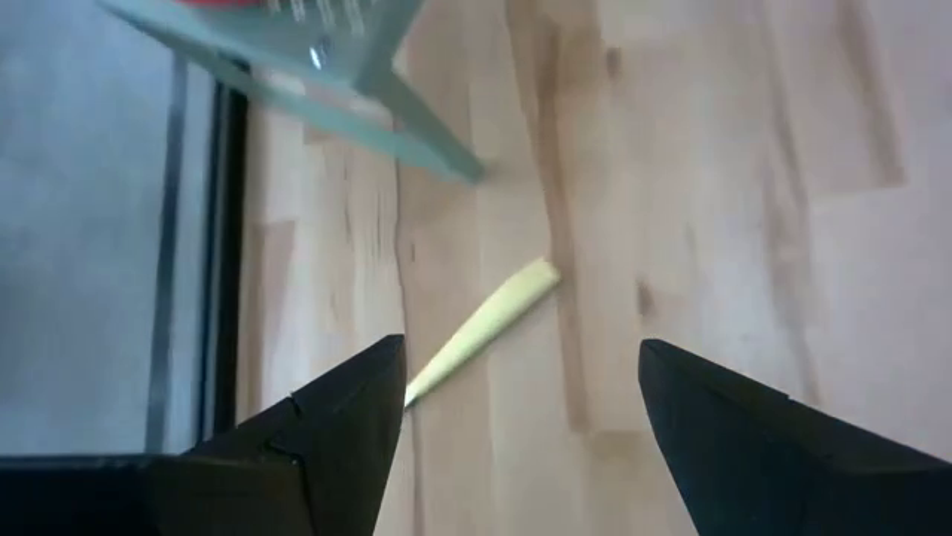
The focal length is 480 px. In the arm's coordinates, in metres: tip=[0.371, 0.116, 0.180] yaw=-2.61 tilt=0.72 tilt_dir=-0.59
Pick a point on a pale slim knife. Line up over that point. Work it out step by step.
Pale slim knife: at (479, 331)
Spot straight below the gripper: (610, 391)
Offset right in the image ≈ -0.069 m
Offset up in the image ≈ 0.034 m
Image right, in the arm's axes = (cos(yaw), sin(yaw)) = (cos(-2.61), sin(-2.61)) = (-0.862, -0.507)
Image up, in the arm's axes = (-sin(yaw), cos(yaw)) = (0.507, -0.862)
Move = offset right · image right + offset up · image up = -0.069 · (-0.862, -0.507) + 0.034 · (0.507, -0.862) = (0.077, 0.006) m
Target = tip + move = (0.371, 0.116) + (0.077, 0.006) = (0.448, 0.122) m
Length of the move = √(0.077² + 0.006²) = 0.077 m
Lined up before the move (within 0.02 m)? 0.077 ≥ 0.02, so no
